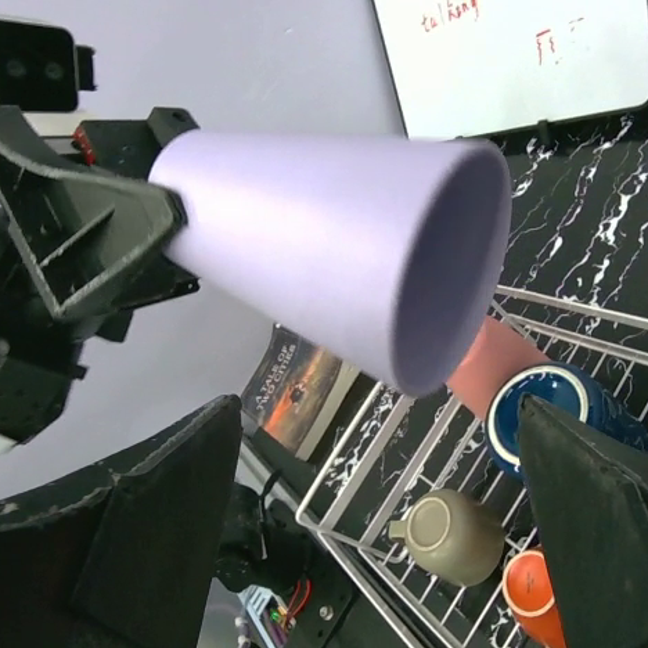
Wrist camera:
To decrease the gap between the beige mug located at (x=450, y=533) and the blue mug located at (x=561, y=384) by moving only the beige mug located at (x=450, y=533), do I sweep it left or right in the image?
Right.
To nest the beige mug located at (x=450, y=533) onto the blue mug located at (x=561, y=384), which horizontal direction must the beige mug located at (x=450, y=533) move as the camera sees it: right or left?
Right.
